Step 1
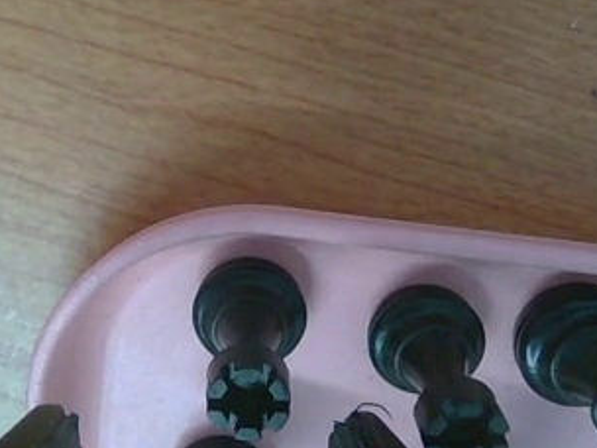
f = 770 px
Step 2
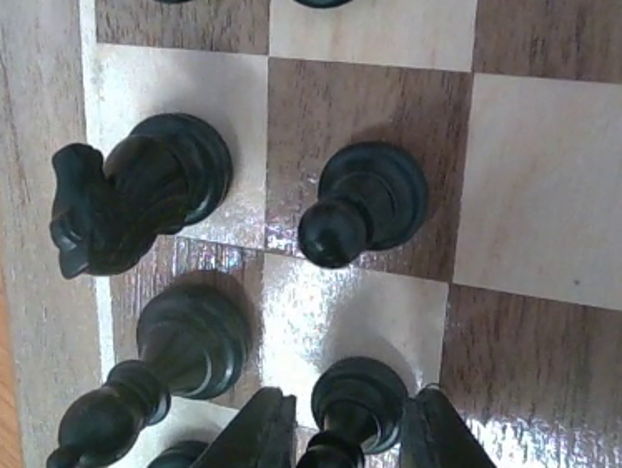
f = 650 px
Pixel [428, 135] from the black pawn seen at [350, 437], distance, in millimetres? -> Looks like 43mm.
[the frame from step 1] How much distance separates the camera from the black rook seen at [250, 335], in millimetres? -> Roughly 108mm.
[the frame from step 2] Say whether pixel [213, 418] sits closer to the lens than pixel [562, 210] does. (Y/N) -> N
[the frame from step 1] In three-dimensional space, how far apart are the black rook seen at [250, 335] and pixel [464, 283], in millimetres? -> Straight line: 36mm.
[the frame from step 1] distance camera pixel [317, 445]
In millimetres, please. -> Looks like 134mm.
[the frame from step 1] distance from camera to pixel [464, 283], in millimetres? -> About 123mm from the camera.
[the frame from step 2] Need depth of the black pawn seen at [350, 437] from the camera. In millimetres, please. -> That's 92mm.
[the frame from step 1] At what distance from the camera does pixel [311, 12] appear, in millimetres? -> Pixel [311, 12] sits about 109mm away.
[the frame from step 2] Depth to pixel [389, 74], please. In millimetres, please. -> 89mm.
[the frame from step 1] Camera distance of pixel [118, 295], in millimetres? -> About 117mm.
